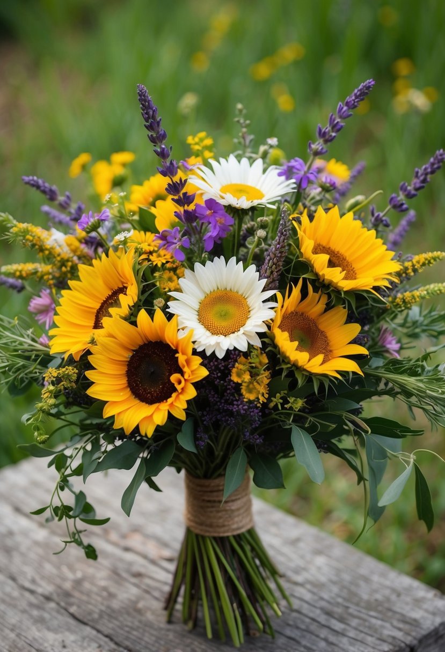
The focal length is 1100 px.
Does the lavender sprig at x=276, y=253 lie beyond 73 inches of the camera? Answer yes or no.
no

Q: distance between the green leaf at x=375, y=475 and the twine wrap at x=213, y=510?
I'd say 16.7 centimeters.

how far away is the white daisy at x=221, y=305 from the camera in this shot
Estimated at 88.9 centimeters.

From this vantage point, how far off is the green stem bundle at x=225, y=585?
Somewhere near 106.5 centimeters.

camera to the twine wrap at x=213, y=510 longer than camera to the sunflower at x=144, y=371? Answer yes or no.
yes

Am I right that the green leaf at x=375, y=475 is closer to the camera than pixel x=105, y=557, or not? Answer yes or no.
yes

